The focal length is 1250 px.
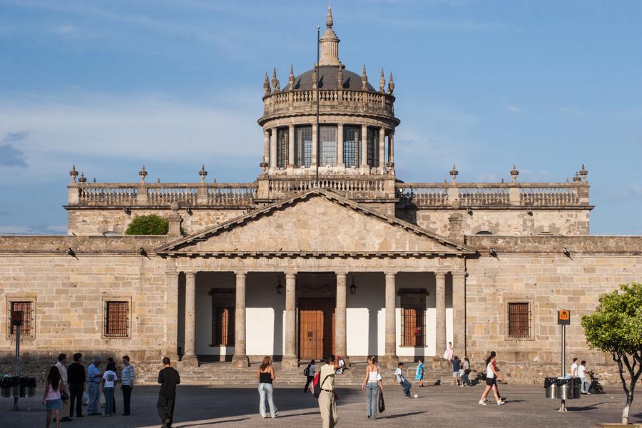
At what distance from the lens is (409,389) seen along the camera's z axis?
4019 centimetres

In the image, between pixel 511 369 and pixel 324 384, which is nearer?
pixel 324 384

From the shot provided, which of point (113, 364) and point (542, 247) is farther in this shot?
point (542, 247)

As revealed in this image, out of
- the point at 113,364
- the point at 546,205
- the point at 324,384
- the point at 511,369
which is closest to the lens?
the point at 324,384

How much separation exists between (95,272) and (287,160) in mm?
12682

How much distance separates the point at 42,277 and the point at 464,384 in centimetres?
1780

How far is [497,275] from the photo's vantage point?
50656 millimetres

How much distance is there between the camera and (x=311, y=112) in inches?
2328

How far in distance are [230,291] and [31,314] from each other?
833 cm

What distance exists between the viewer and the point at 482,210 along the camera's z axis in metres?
57.2

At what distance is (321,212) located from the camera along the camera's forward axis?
50.6 m

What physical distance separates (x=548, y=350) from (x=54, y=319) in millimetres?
20123

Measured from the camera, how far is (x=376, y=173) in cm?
5966

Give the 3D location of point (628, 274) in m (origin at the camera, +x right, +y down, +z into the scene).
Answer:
(12.45, 2.47, 50.44)

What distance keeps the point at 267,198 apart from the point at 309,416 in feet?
76.5

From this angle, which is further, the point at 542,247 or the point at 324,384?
the point at 542,247

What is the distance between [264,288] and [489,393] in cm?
1362

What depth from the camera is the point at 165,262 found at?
51.0 metres

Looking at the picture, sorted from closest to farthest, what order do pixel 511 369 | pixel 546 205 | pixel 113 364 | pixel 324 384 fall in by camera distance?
pixel 324 384 < pixel 113 364 < pixel 511 369 < pixel 546 205

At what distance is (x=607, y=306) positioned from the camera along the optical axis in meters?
33.0

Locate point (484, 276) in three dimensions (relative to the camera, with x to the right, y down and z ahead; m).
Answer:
(6.65, 2.54, 50.66)

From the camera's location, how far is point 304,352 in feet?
174

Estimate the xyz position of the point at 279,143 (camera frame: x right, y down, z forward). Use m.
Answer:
(-1.99, -3.45, 60.62)
